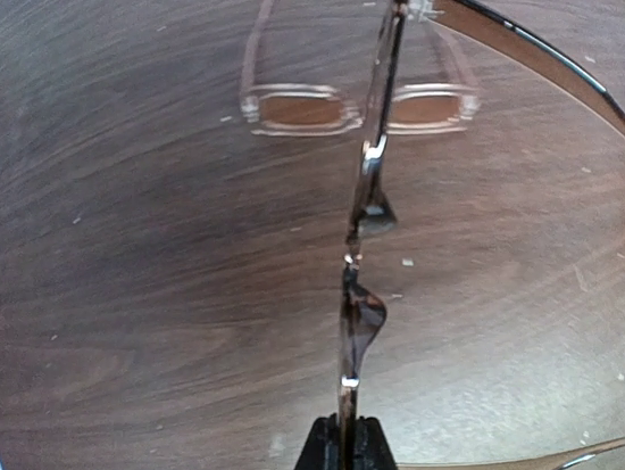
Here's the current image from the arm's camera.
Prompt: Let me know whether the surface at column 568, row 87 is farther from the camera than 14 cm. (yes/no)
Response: yes

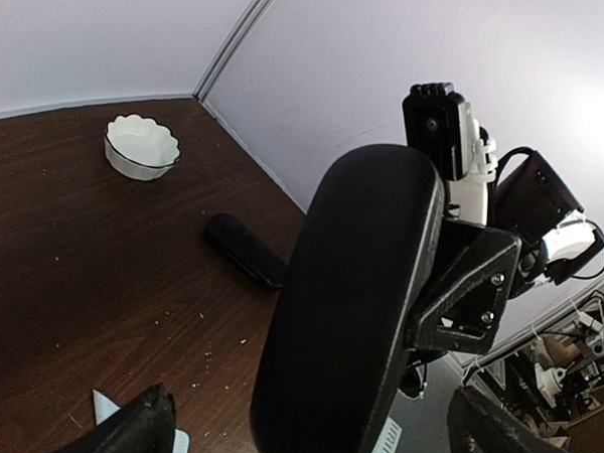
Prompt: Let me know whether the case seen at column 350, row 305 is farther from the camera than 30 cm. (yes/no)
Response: no

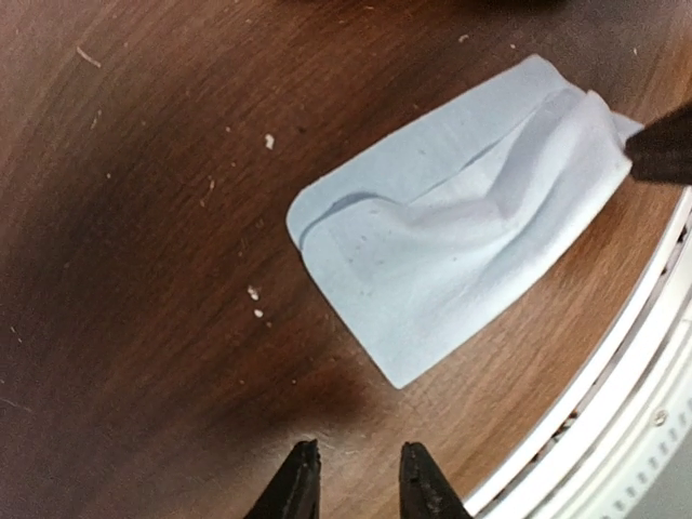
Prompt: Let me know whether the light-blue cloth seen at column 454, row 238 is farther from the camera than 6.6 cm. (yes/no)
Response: yes

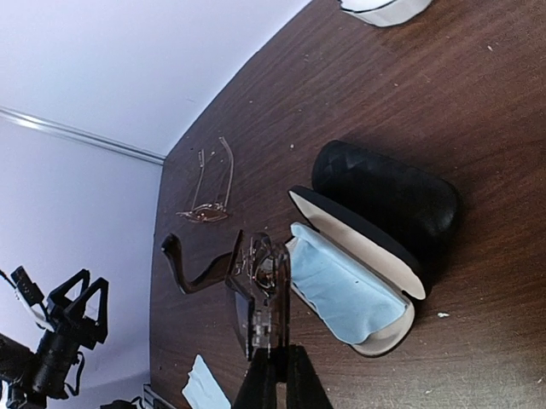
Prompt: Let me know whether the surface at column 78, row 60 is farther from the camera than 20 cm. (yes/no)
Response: yes

